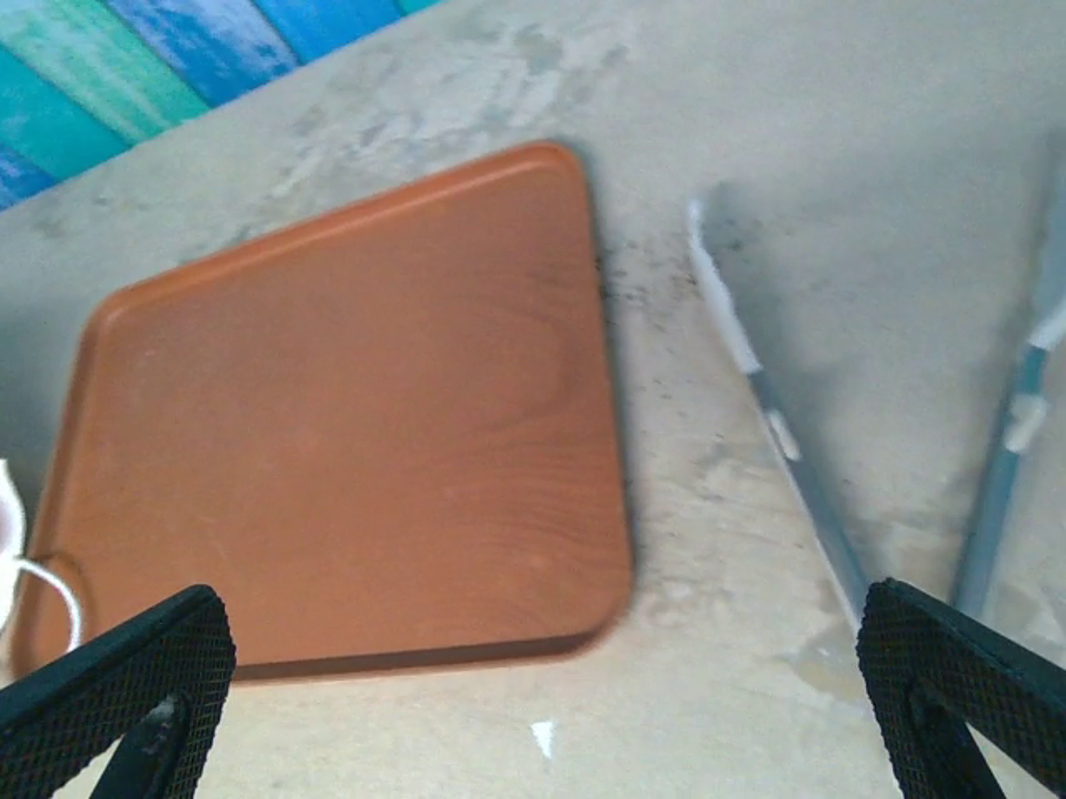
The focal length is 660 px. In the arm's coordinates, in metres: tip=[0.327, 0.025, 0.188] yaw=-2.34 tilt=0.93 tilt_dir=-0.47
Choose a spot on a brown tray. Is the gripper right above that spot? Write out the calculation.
Brown tray: at (342, 423)
Where the gripper would land: (717, 646)
Gap right in the image ≈ -0.187 m
Gap up in the image ≈ 0.115 m
Image right, in the arm's axes = (cos(yaw), sin(yaw)) = (cos(-2.34), sin(-2.34)) = (-0.696, -0.718)
Image up, in the arm's axes = (-sin(yaw), cos(yaw)) = (0.718, -0.696)
Move = gap right * image right + gap up * image up = -0.187 * (-0.696, -0.718) + 0.115 * (0.718, -0.696) = (0.213, 0.054) m
New position = tip + move = (0.327, 0.025) + (0.213, 0.054) = (0.540, 0.079) m
Distance to move = sqrt(0.213^2 + 0.054^2) = 0.220 m
Lined up (within 0.02 m)? 0.220 >= 0.02, so no
